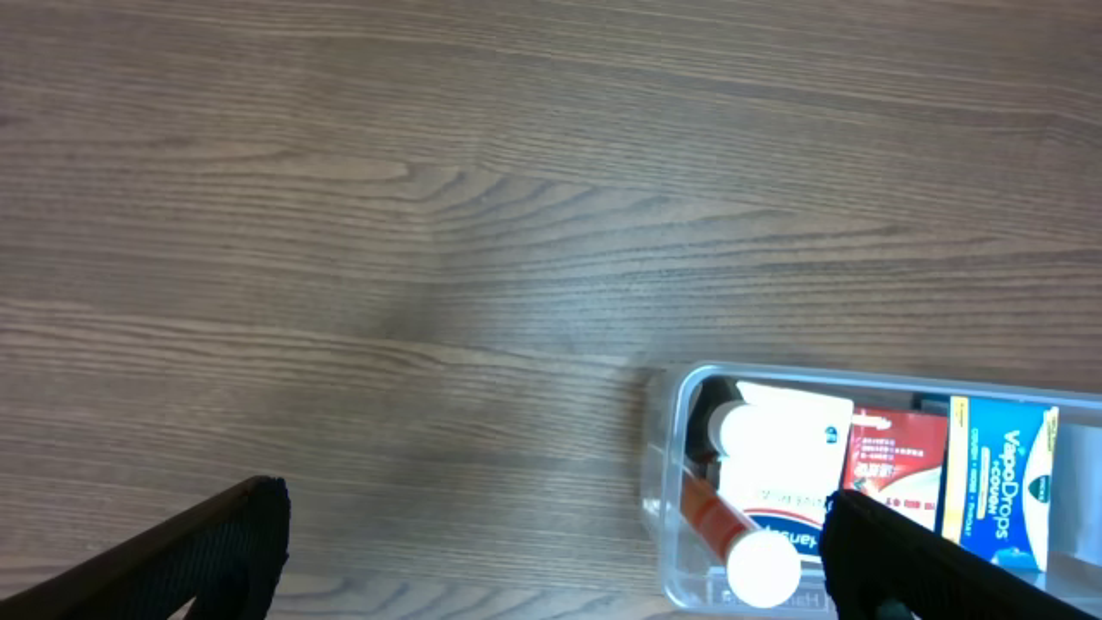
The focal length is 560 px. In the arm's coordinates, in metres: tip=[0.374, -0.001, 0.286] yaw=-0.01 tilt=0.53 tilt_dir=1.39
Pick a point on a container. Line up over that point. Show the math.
Container: pixel (691, 569)
Going straight down, the gripper lands at: (509, 388)
Error right in the picture ≈ 0.104 m
Error up in the picture ≈ -0.099 m
Picture right, in the arm's axes = (cos(yaw), sin(yaw)) = (cos(-0.01), sin(-0.01)) = (1.000, -0.010)
Picture up, in the arm's axes = (-sin(yaw), cos(yaw)) = (0.010, 1.000)
Move = error right * picture right + error up * picture up = 0.104 * (1.000, -0.010) + (-0.099) * (0.010, 1.000) = (0.103, -0.100) m
New position = tip + move = (0.374, -0.001) + (0.103, -0.100) = (0.477, -0.101) m
Length of the move = sqrt(0.103^2 + (-0.100)^2) = 0.144 m
Lined up before the move (within 0.02 m)? 0.144 >= 0.02, so no
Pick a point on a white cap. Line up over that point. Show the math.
White cap: pixel (763, 558)
Going straight down, the gripper lands at: (509, 388)
Error right in the picture ≈ 0.114 m
Error up in the picture ≈ -0.068 m
Picture right, in the arm's axes = (cos(yaw), sin(yaw)) = (cos(-0.01), sin(-0.01)) = (1.000, -0.010)
Picture up, in the arm's axes = (-sin(yaw), cos(yaw)) = (0.010, 1.000)
Move = error right * picture right + error up * picture up = 0.114 * (1.000, -0.010) + (-0.068) * (0.010, 1.000) = (0.113, -0.069) m
New position = tip + move = (0.374, -0.001) + (0.113, -0.069) = (0.487, -0.070) m
Length of the move = sqrt(0.113^2 + (-0.069)^2) = 0.132 m
Lined up before the move (within 0.02 m)? 0.132 >= 0.02, so no
